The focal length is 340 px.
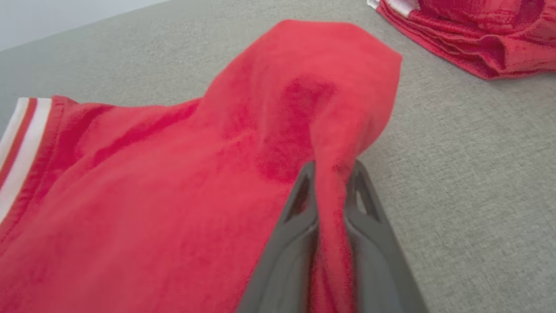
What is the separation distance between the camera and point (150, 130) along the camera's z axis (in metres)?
0.182

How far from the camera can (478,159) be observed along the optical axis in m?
0.151

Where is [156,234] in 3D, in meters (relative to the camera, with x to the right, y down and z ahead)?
(-0.044, 0.029, 0.136)

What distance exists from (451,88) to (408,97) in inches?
1.05

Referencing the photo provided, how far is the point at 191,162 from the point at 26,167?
0.268ft

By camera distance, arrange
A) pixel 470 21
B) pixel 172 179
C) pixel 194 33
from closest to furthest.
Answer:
1. pixel 172 179
2. pixel 470 21
3. pixel 194 33

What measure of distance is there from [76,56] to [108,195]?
21.2cm

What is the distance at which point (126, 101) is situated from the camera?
240 millimetres

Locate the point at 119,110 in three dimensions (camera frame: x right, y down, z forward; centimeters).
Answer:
(-8.0, -2.4, 19.4)

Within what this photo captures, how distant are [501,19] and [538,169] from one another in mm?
87

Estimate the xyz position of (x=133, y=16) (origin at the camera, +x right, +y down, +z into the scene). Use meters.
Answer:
(-0.139, -0.137, 0.365)

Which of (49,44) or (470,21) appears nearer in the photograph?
(470,21)

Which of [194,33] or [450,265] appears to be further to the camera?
[194,33]

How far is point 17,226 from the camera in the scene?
0.164 m

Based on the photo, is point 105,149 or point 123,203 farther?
point 105,149

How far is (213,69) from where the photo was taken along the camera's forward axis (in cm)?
24.6

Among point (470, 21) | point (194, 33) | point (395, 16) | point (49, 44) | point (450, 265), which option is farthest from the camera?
point (49, 44)

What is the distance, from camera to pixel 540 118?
0.157 metres

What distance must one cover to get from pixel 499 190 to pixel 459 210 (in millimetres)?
22

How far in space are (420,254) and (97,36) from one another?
336 millimetres

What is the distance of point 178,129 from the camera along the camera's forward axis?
17.8 cm

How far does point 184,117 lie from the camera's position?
0.597 feet

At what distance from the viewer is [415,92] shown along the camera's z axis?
0.188m
